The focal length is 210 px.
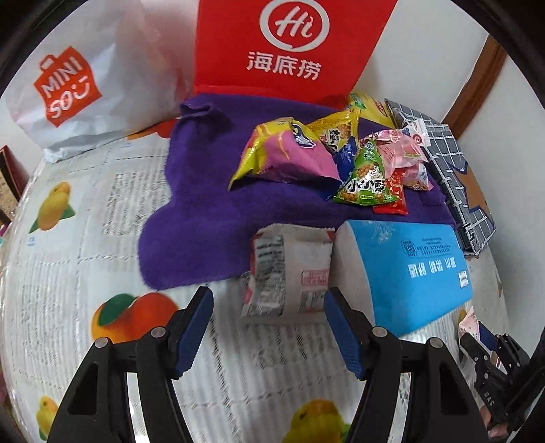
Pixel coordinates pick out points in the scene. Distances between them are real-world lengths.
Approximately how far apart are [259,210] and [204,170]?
61 mm

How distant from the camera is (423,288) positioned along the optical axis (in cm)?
11.7

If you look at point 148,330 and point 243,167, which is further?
point 243,167

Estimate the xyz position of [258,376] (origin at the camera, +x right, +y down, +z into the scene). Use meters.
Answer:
(-0.007, 0.099, 0.125)

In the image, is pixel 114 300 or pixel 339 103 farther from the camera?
pixel 339 103

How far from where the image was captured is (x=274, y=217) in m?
0.182

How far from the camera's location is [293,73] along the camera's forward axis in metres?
0.210

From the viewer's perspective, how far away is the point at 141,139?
208 millimetres

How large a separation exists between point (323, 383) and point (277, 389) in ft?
0.121

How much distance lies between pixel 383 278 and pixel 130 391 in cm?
19.4

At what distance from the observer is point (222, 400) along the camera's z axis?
111 millimetres

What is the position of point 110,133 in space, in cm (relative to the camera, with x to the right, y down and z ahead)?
(-20.4, -13.3, 18.8)

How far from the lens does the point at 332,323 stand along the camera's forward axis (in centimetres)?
9.8

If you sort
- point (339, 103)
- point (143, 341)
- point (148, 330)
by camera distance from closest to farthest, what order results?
point (143, 341), point (148, 330), point (339, 103)

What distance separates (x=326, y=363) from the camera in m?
0.137

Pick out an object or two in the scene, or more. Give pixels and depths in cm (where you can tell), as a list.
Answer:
- blue tissue pack (408, 272): 11.9 cm
- red bag (290, 47)
- white snack packet (286, 272): 13.0 cm
- purple towel (204, 204): 14.3 cm
- white bag (85, 85)

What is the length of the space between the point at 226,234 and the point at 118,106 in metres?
0.210

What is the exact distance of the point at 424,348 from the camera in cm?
6.1
